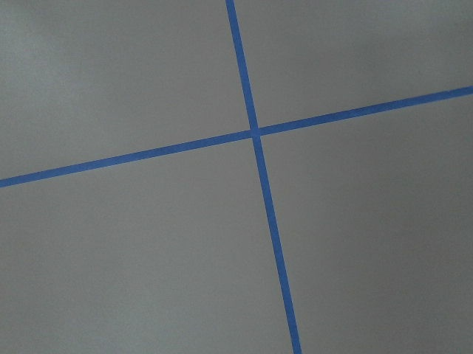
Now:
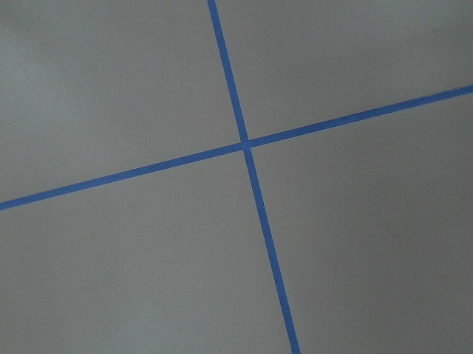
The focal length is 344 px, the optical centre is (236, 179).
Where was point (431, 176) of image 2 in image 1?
[441, 174]
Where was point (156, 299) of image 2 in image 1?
[154, 288]
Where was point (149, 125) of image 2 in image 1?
[155, 107]
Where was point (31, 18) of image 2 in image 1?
out of view
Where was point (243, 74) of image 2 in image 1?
[255, 60]
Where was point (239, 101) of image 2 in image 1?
[250, 87]
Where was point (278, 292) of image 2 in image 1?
[281, 285]
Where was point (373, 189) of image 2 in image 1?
[383, 185]
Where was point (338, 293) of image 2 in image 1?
[343, 288]
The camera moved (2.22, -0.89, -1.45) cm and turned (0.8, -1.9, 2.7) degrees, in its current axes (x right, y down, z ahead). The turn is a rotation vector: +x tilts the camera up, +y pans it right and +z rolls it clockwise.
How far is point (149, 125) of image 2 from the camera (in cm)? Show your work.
In image 1: (155, 107)
Lens distortion: small
Without the rotation = (155, 107) rotated by (-0.8, 1.9, -2.7) degrees = (164, 116)
Parallax in x = 164 - 149 = 15 px
Pixels from centre = 164 - 236 = -72 px
Depth = (focal length * move right - pixels from centre * move ahead) / parallax = (344 * 2.22 - (-72) * (-1.45)) / 15 = (763.68 - 104.4) / 15 = 659.28 / 15 = 44.0 cm
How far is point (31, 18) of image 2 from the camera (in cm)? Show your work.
In image 1: out of view, so can't triangulate
Estimated depth: about 46.5 cm
